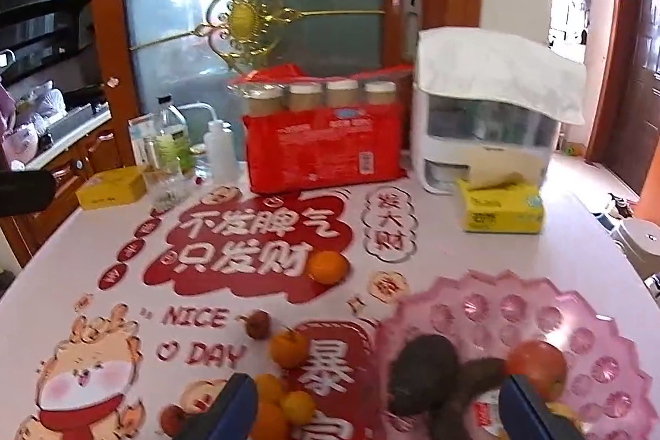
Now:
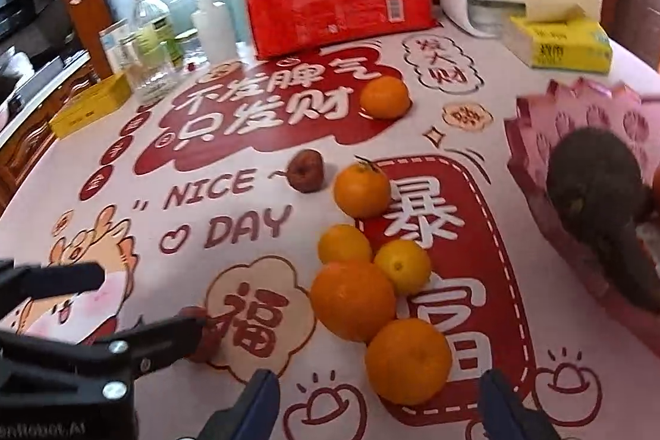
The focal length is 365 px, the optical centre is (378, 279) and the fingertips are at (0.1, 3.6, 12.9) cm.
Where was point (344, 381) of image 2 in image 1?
out of view
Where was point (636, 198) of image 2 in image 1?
[454, 388]
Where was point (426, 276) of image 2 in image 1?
[311, 415]
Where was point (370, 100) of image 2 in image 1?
[316, 269]
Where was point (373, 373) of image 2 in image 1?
out of view
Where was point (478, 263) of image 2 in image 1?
[352, 411]
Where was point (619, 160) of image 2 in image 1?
[439, 364]
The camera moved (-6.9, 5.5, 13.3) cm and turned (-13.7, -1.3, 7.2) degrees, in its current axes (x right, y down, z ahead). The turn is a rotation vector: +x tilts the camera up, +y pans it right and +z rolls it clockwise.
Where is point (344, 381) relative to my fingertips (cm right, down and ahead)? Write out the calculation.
In image 1: out of view, so can't triangulate
Depth ~ 18.8 cm
Right of the camera ~ -1.8 cm
Down from the camera ~ 5.4 cm
From the fingertips = (right, down, depth) - fingertips = (-1.8, 5.4, 18.8) - (0.1, 3.6, 12.9) = (-1.9, 1.8, 5.9) cm
Would the fingertips close on that exact spot? no
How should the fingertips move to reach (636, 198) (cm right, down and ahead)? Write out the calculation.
In image 1: (454, 388)
Lens distortion: too large to triangulate
Depth ~ 14.9 cm
Right of the camera ~ 13.2 cm
Down from the camera ~ -4.1 cm
From the fingertips = (right, down, depth) - fingertips = (13.2, -4.1, 14.9) - (0.1, 3.6, 12.9) = (13.1, -7.7, 2.0) cm
Would the fingertips close on that exact spot? no
